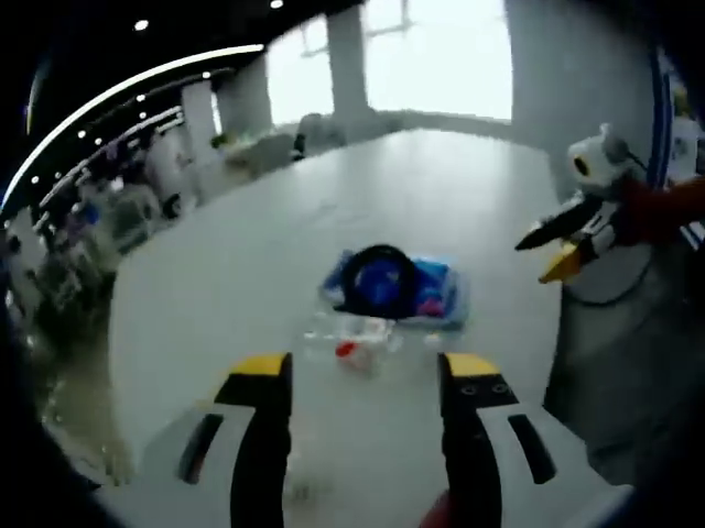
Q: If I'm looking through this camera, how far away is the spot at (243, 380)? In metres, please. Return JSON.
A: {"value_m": 0.077}
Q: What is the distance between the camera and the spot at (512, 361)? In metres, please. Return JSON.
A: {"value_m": 0.225}
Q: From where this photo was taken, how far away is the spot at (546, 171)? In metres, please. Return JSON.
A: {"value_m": 0.802}
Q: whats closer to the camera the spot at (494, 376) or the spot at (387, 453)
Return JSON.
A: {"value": "spot at (494, 376)"}
